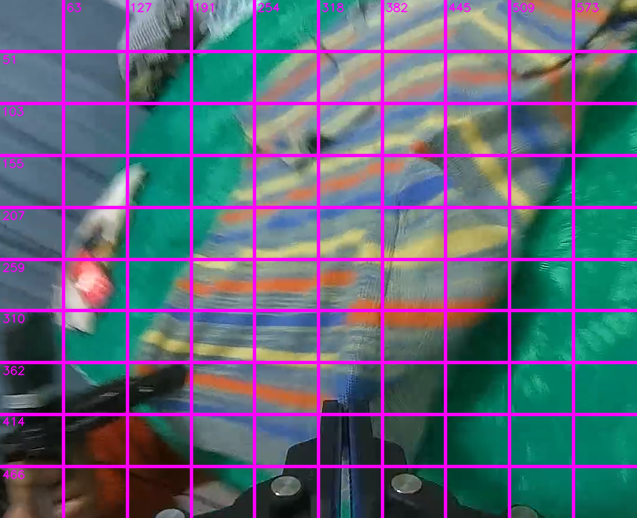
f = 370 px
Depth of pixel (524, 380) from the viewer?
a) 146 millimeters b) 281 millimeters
a) 146 millimeters
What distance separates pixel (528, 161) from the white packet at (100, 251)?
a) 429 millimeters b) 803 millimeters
b) 803 millimeters
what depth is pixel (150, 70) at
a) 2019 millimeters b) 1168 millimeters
a) 2019 millimeters
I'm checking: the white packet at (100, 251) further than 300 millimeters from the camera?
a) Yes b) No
a) Yes
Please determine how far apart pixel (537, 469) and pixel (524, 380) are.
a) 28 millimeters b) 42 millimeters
b) 42 millimeters
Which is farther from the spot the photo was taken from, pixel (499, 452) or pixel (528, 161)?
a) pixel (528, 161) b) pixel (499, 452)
a) pixel (528, 161)
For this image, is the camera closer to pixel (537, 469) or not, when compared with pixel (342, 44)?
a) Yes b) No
a) Yes
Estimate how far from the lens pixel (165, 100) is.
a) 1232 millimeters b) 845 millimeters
a) 1232 millimeters
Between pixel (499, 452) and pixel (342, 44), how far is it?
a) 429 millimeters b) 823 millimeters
a) 429 millimeters
